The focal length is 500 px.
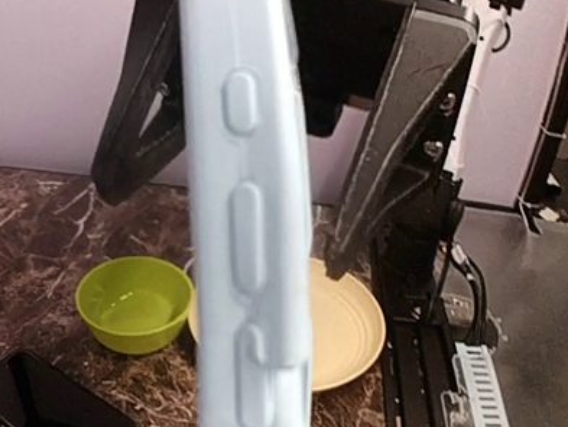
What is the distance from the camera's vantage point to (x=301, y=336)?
50 millimetres

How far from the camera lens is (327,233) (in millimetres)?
676

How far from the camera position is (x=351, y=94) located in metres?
0.19

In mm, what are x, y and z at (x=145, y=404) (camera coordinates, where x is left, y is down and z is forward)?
(119, 167, 400)

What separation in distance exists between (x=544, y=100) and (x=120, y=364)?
70.0 cm

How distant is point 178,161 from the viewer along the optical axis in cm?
78.4

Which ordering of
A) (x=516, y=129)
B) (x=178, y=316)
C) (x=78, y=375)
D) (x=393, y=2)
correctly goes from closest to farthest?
(x=393, y=2)
(x=78, y=375)
(x=178, y=316)
(x=516, y=129)

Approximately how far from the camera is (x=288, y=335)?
4.9 cm

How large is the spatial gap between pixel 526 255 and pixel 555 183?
262.0 centimetres

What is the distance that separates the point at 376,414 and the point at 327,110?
32.6 centimetres

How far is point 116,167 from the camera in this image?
5.55 inches

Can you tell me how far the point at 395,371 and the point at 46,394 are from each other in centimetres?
33.2

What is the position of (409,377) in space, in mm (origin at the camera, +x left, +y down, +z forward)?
(-126, 159, 463)

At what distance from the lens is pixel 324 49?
17.6 cm

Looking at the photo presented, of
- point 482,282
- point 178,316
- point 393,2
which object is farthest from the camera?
point 482,282

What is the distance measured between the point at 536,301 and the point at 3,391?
62.1cm

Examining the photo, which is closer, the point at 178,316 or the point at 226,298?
the point at 226,298

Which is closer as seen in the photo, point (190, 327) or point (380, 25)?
point (380, 25)

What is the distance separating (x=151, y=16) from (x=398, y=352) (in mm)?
428

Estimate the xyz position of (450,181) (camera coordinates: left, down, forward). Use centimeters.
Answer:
(-17.3, -3.3, 49.6)

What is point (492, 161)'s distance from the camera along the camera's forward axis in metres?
0.76

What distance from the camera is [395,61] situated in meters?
0.14

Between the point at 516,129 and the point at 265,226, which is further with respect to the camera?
the point at 516,129
